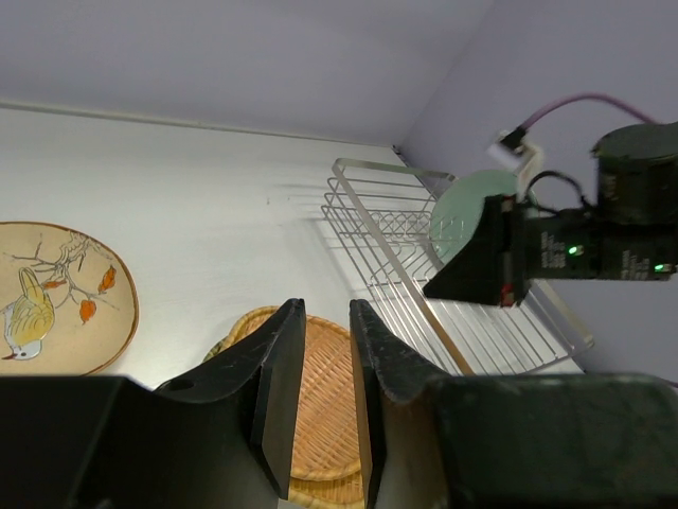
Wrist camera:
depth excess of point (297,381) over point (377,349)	3.6cm
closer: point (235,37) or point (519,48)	Point (235,37)
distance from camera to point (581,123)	76.8cm
